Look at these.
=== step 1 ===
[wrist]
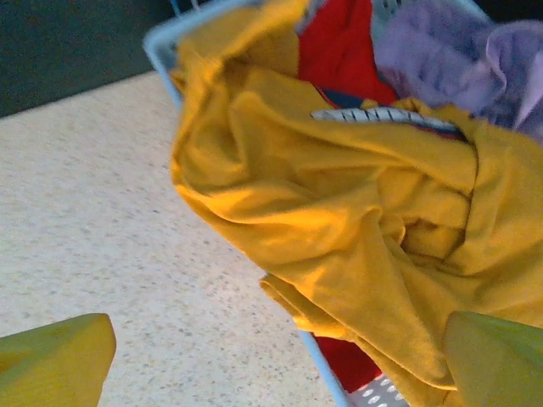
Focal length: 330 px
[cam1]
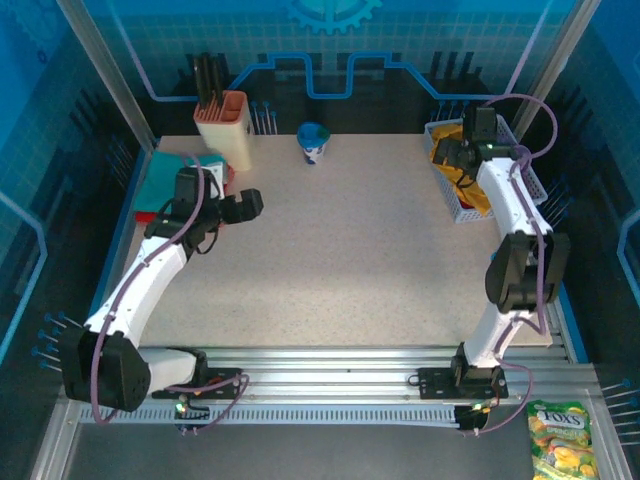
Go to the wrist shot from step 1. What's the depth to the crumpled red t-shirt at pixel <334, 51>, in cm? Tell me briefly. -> Depth: 32.3 centimetres.
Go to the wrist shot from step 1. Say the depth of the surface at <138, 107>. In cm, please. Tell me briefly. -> That's 35.4 centimetres.
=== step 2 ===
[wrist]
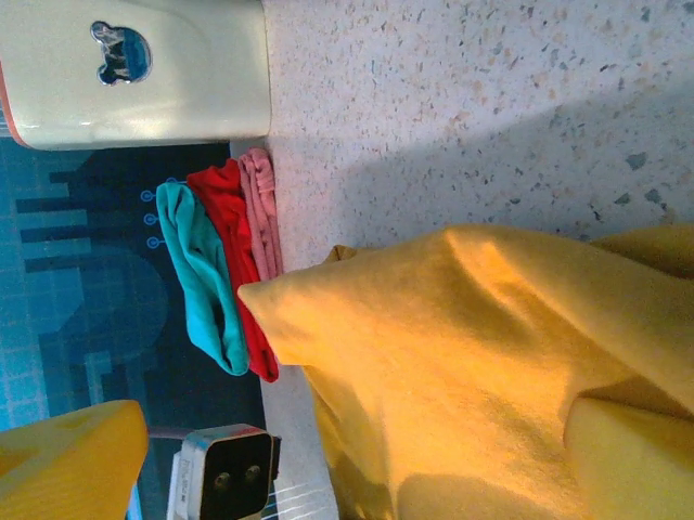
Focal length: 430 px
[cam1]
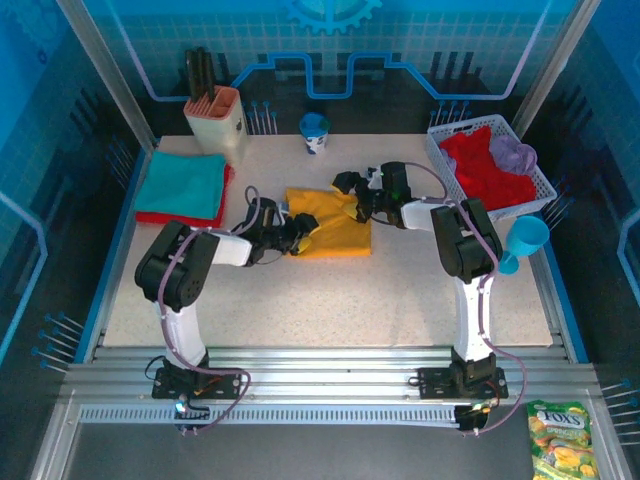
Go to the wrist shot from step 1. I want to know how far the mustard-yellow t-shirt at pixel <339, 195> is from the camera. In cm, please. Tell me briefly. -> Its depth is about 19.9 centimetres.
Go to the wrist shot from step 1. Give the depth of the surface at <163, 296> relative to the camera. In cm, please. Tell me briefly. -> Roughly 29.4 centimetres from the viewpoint.
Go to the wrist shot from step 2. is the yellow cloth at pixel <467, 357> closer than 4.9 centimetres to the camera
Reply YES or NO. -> NO
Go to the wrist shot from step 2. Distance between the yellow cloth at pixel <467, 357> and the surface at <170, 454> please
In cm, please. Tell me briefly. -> roughly 68.4 centimetres
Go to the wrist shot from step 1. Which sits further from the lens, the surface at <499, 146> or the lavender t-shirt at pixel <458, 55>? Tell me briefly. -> The lavender t-shirt at pixel <458, 55> is the more distant one.
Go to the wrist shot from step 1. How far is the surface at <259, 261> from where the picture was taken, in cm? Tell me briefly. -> Roughly 20.9 centimetres.
